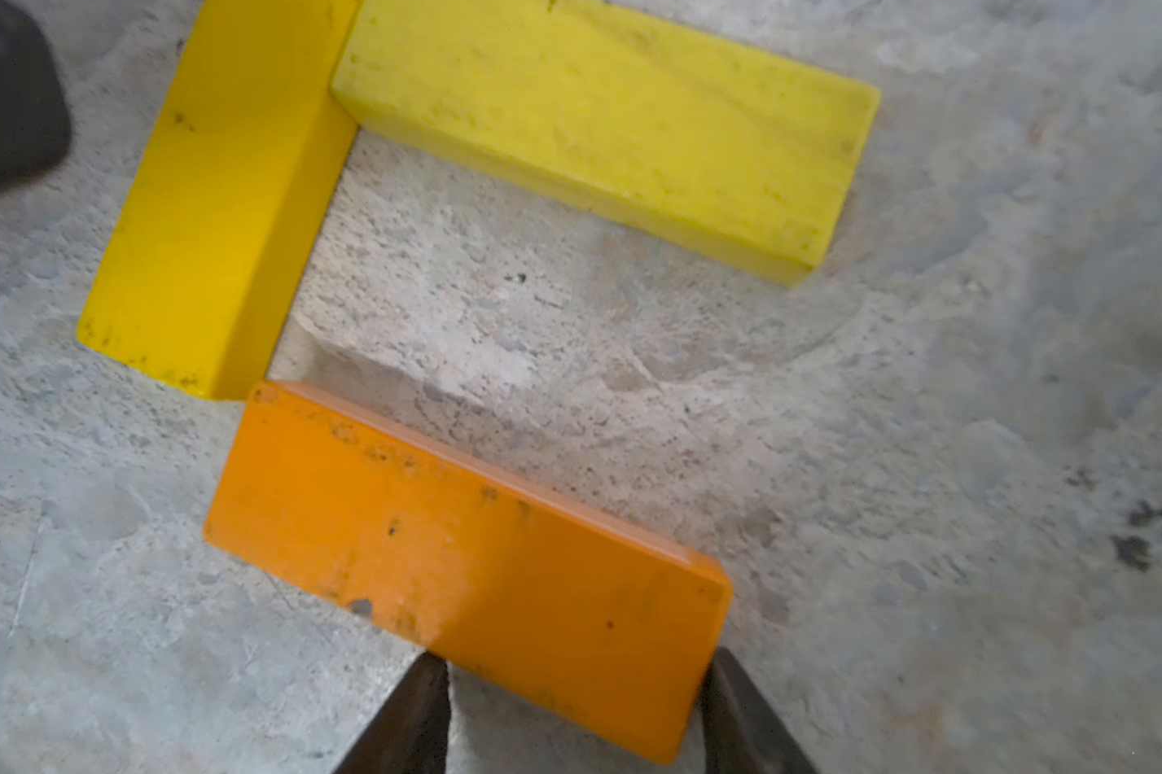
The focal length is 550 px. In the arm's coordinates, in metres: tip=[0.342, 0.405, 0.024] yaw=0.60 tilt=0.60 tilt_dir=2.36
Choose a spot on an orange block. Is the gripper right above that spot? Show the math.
Orange block: at (468, 561)
Going straight down, the gripper lands at: (569, 673)
Error right in the image ≈ -0.013 m
Error up in the image ≈ 0.020 m
Image right, in the arm's axes = (cos(yaw), sin(yaw)) = (cos(0.60), sin(0.60)) = (0.825, 0.565)
Image up, in the arm's axes = (-sin(yaw), cos(yaw)) = (-0.565, 0.825)
Move = error right × image right + error up × image up = -0.013 × (0.825, 0.565) + 0.020 × (-0.565, 0.825) = (-0.022, 0.009) m
New position = tip + move = (0.342, 0.405) + (-0.022, 0.009) = (0.320, 0.414) m
Distance to move = √((-0.022)² + 0.009²) = 0.024 m
Lined up (within 0.02 m)? 0.024 ≥ 0.02, so no
